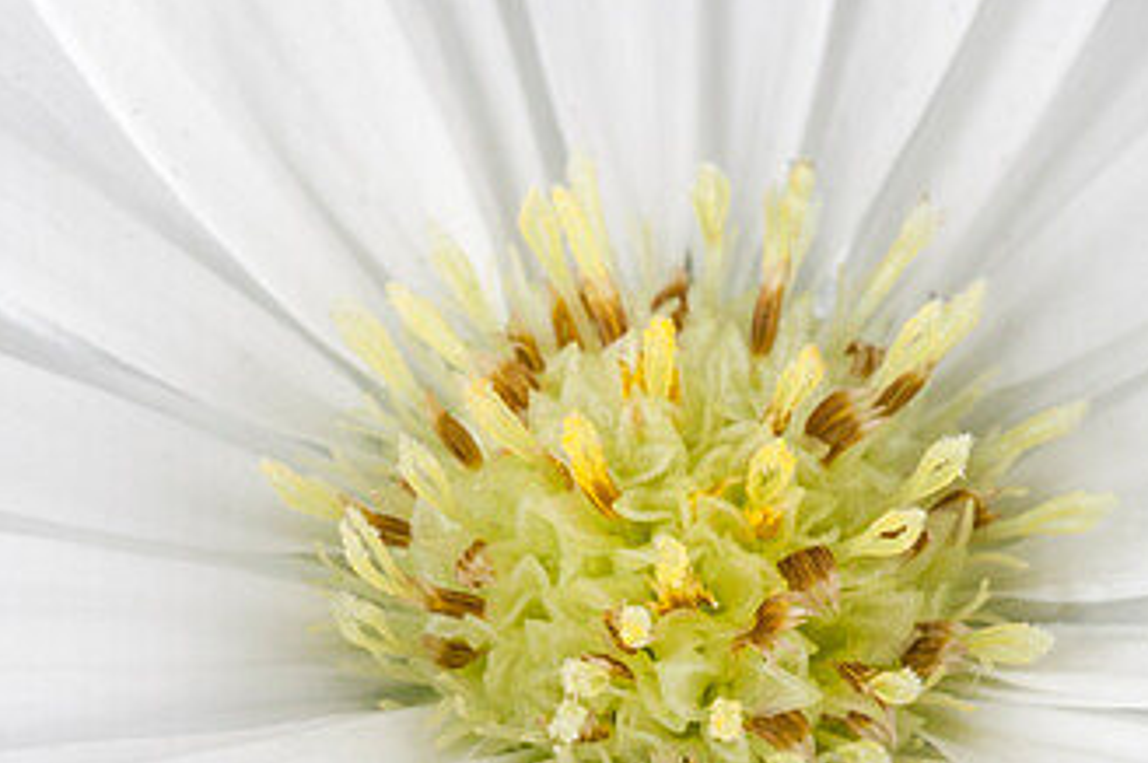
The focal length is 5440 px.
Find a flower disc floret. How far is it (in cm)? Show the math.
Position in the image: (680, 523)
Edge pixels: (288, 484), (1044, 638)
Size in the image = √((1044 − 288)² + (638 − 484)²) = 772 px
True size ≈ 1.3 cm
Distance = focal length × true size ÷ size in the image = 5440 × 1.3 ÷ 772 = 9.2 cm
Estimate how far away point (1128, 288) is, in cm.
8.8
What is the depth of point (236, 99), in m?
0.085
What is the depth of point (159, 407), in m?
0.087
